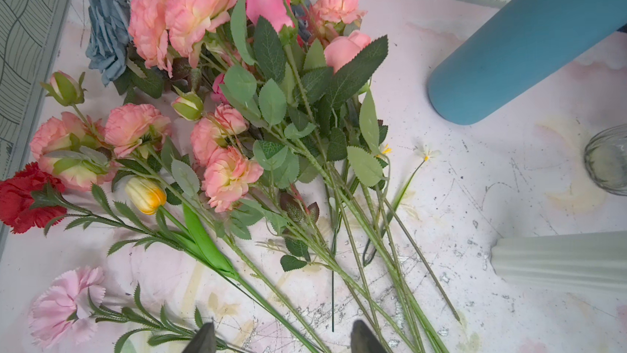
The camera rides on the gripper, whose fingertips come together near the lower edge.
Looking at the image, is the red carnation situated on the gripper's left or right?

left

Estimate how far from the lens the red carnation is.

24.4 centimeters

